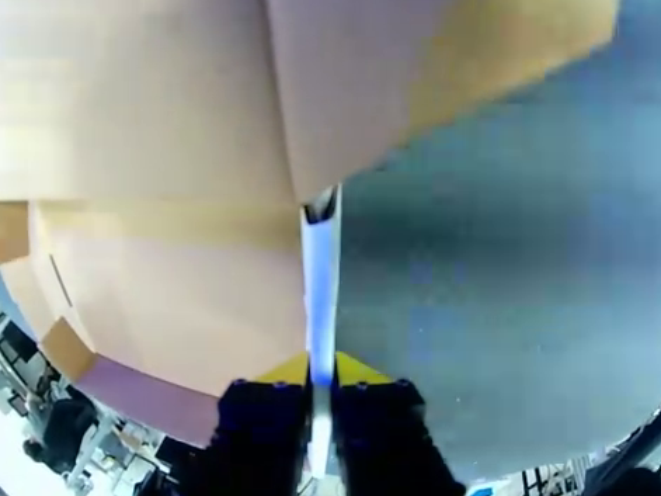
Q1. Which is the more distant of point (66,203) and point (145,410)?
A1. Point (145,410), it's more distant.

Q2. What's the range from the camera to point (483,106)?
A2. Around 74 millimetres.

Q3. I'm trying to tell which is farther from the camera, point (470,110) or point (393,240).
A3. Probably point (393,240).

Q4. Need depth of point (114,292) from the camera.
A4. Around 130 millimetres.

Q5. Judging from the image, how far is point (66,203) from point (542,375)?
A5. Best guess: 276 millimetres.

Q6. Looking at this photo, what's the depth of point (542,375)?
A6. It's 122 millimetres away.

